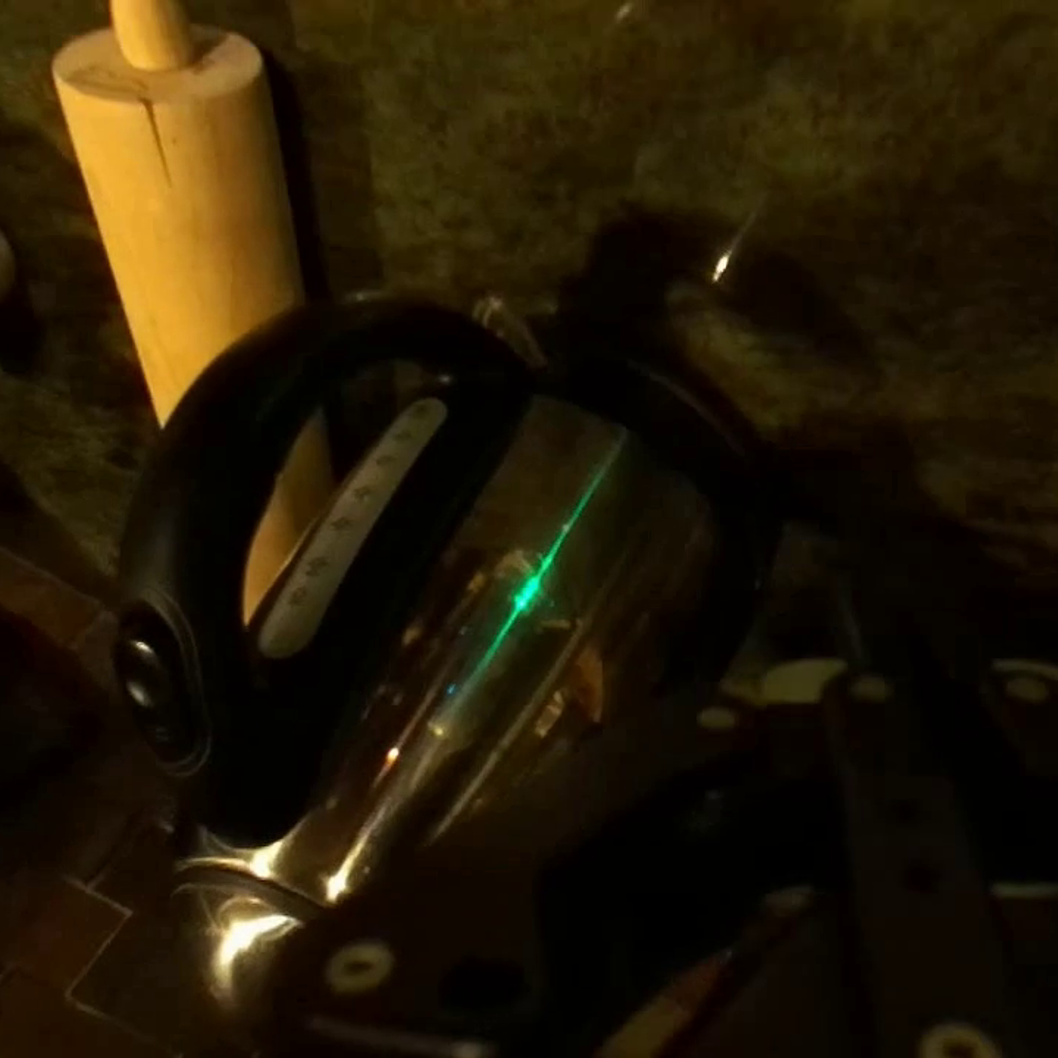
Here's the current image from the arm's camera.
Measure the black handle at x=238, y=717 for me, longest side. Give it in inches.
approximately 5.3 inches
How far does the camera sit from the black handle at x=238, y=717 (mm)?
approximately 260 millimetres
